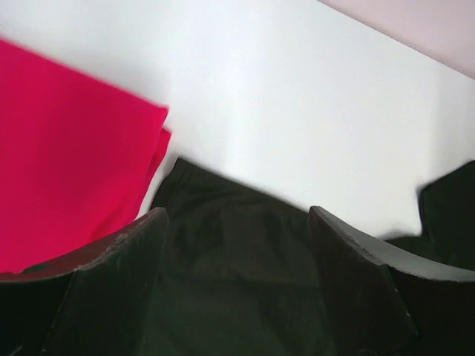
Locate the magenta-red shirt with one point. (67,148)
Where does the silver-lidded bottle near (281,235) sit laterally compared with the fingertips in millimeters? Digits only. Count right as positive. Not in the image.
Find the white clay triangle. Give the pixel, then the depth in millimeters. Can't see any white clay triangle.
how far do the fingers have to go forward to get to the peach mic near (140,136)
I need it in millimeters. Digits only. No peach mic in view.
